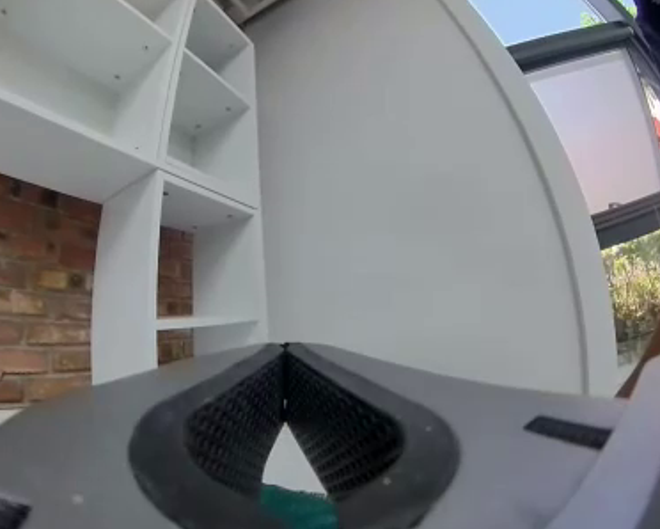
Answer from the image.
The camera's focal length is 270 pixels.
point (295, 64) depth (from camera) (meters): 1.080
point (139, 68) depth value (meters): 0.431
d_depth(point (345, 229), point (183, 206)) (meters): 0.414
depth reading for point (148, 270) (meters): 0.356
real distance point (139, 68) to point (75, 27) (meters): 0.184
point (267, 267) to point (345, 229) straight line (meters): 0.342
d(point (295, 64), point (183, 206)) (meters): 1.046
